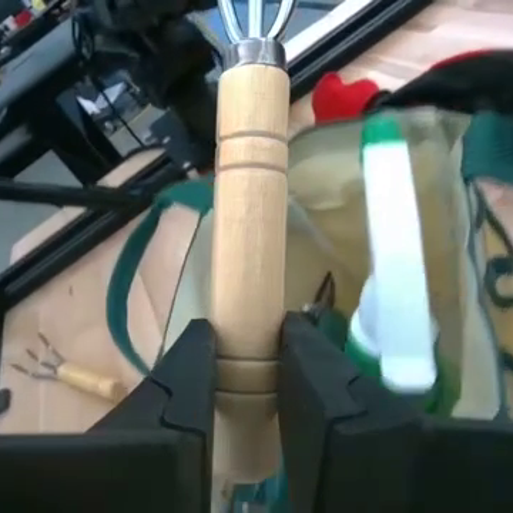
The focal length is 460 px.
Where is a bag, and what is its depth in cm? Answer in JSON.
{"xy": [468, 148], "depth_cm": 15.3}
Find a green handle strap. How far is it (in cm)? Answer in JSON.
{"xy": [188, 194], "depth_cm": 24.5}
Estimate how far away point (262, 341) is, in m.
0.092
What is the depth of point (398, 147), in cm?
15.5
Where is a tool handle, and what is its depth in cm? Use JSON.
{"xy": [251, 158], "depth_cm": 10.0}
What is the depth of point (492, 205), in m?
0.317
